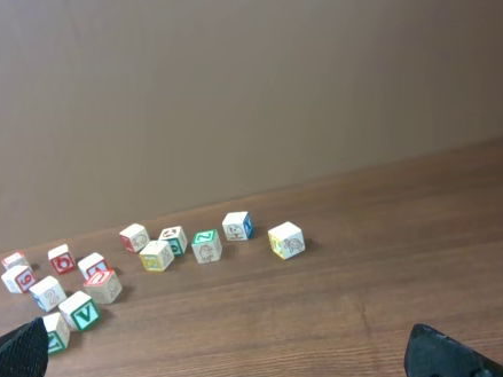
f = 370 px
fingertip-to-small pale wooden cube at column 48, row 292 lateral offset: Left by 231 millimeters.
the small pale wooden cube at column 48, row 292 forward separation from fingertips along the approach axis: 311 millimeters.
